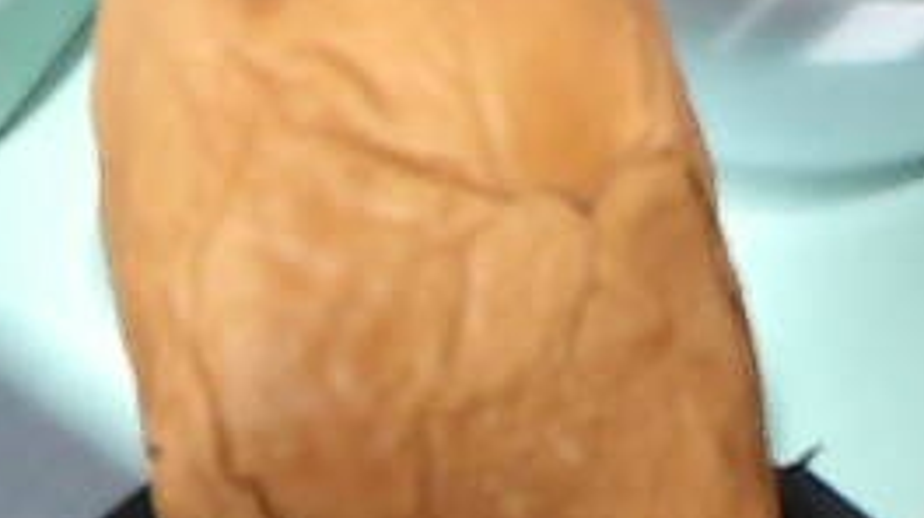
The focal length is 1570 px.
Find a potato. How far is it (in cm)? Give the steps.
Location: (439, 400)
Edge pixels: (148, 465), (754, 355)
Span in the image = sqrt((754 - 148)^2 + (465 - 355)^2) = 616 px
Physical span ≈ 4.3 cm
Distance = focal length * physical span / span in the image = 1570 * 4.3 / 616 = 11.0 cm
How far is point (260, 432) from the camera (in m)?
0.104
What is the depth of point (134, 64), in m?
0.116
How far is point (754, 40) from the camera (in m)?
0.218
